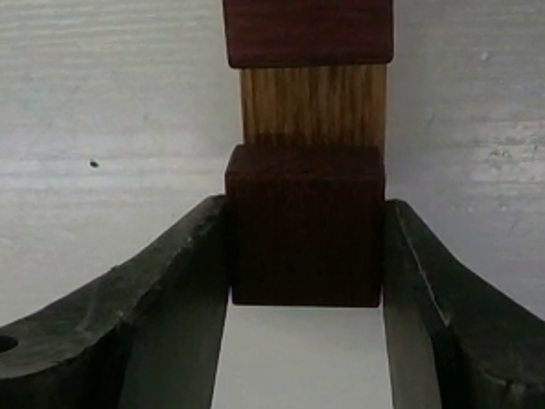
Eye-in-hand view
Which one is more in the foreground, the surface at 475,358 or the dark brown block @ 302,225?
The surface at 475,358 is nearer.
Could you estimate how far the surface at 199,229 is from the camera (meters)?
Approximately 0.126 m.
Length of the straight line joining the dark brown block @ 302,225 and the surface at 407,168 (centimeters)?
Estimated: 3.9 cm.
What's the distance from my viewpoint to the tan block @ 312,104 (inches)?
I'd estimate 5.7 in.
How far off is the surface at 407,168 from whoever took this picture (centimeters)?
About 16.8 cm.
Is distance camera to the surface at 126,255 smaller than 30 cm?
yes
